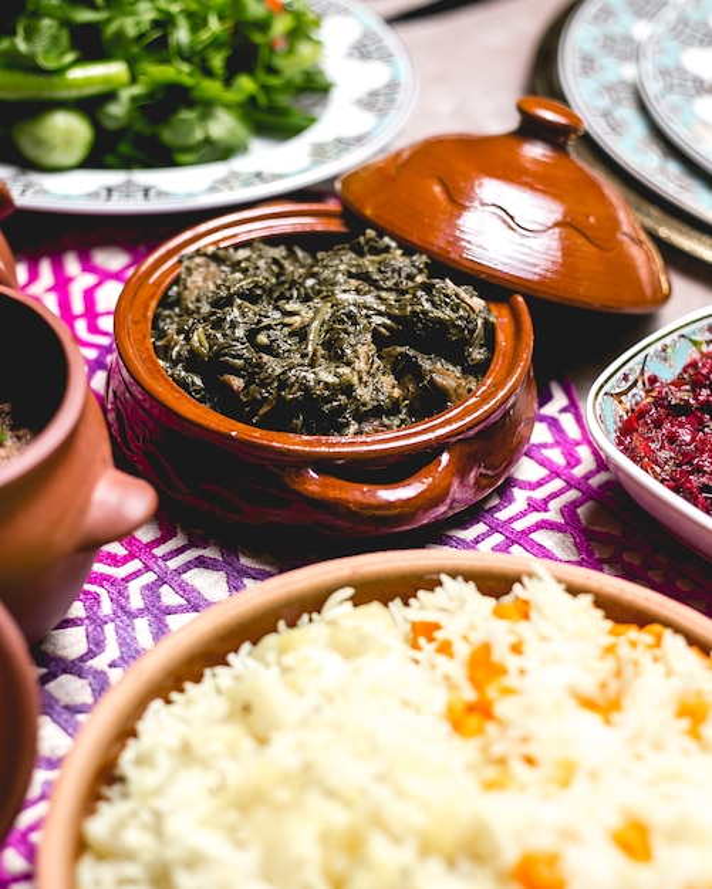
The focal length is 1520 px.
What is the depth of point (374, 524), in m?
0.583
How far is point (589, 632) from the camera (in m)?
0.518
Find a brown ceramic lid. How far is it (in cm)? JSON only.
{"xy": [516, 213], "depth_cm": 66.0}
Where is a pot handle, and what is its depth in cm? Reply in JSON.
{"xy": [380, 493], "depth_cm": 57.6}
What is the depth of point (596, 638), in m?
0.518
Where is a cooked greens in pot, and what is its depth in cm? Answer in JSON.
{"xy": [321, 335], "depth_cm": 61.3}
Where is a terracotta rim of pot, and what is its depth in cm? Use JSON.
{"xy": [296, 443], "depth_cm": 56.9}
